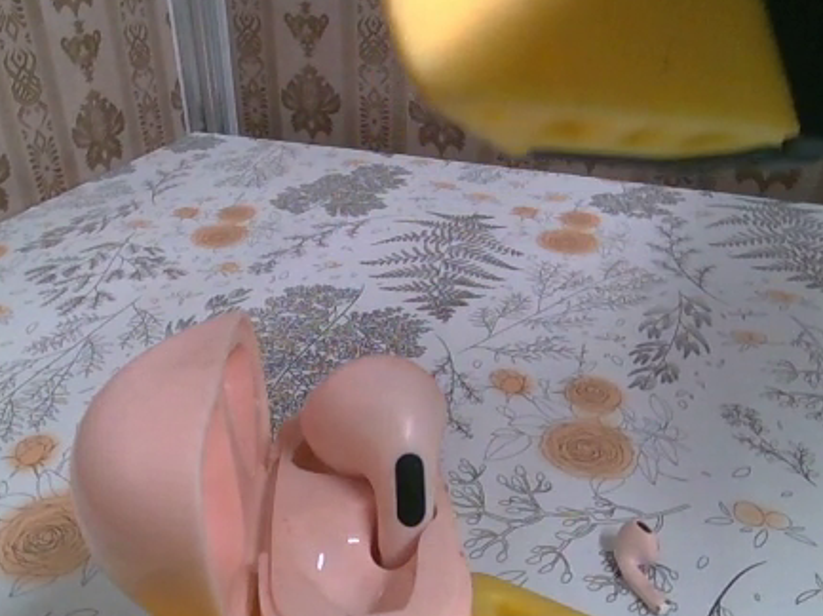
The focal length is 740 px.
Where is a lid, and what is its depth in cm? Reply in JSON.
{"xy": [168, 466], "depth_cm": 6.2}
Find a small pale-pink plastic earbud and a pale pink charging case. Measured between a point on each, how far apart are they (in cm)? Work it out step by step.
Small pale-pink plastic earbud: pixel (637, 544), depth ≈ 25.3 cm
Pale pink charging case: pixel (202, 514), depth ≈ 5.9 cm
Difference in the image plane ≈ 12.4 cm
Depth difference = 25.3 − 5.9 = 19.4 cm
Straight-line distance = √(difference in the image plane² + depth difference²) = √(12.4² + 19.4²) = 23.0 cm
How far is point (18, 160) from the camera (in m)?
0.60
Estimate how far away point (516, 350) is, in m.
0.38
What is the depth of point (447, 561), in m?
0.07
